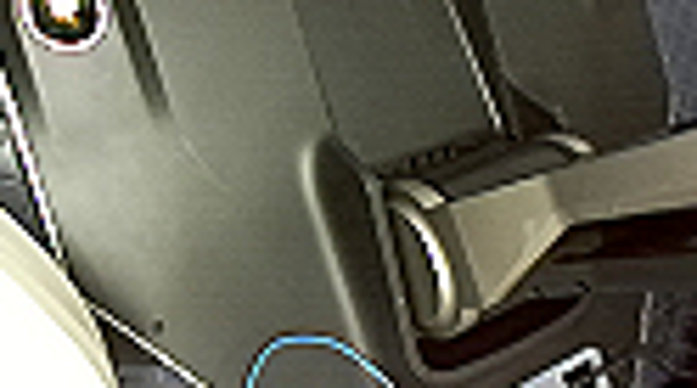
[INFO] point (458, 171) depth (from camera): 41.4 centimeters
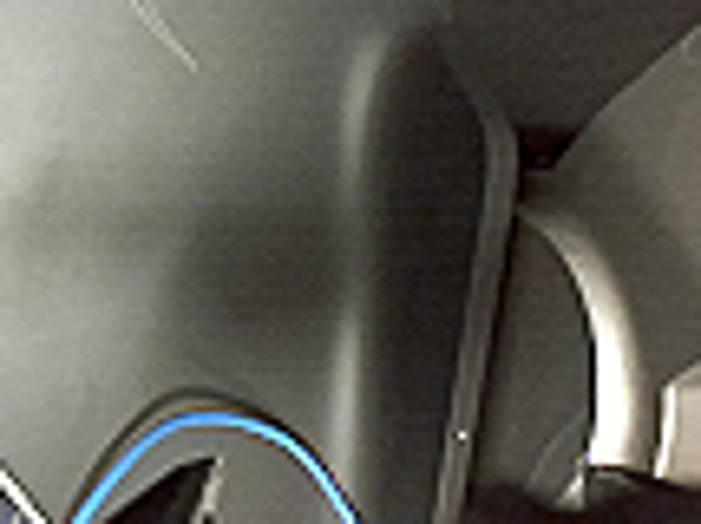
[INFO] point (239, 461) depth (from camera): 21.4 centimeters
